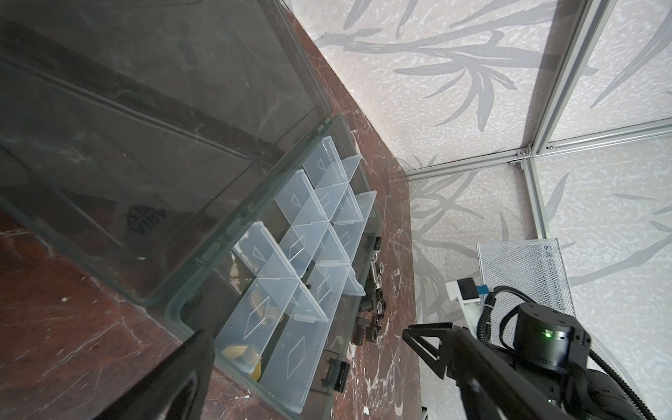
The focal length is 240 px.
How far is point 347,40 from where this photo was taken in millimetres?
425

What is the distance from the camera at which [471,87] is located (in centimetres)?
52.6

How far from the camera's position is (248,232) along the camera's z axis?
0.186 metres

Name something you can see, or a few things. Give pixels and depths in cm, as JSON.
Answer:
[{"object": "lid", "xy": [145, 127], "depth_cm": 16.8}]

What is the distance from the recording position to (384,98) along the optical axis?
558 mm

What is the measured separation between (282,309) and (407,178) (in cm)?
77.6

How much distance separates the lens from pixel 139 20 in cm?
17.2

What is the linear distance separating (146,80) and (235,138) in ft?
0.251

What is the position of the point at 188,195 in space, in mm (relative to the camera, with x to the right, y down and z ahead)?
(-117, -10, 188)

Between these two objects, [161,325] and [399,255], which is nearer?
[161,325]

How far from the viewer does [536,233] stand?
684mm

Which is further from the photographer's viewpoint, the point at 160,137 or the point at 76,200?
the point at 160,137

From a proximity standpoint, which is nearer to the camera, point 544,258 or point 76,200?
point 76,200

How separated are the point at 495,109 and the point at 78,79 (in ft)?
2.410

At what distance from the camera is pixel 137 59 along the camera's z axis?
0.168 meters

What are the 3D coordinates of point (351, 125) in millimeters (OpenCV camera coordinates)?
(35, -161, 484)

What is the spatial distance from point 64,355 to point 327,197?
0.778ft

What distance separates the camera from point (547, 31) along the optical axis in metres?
0.405
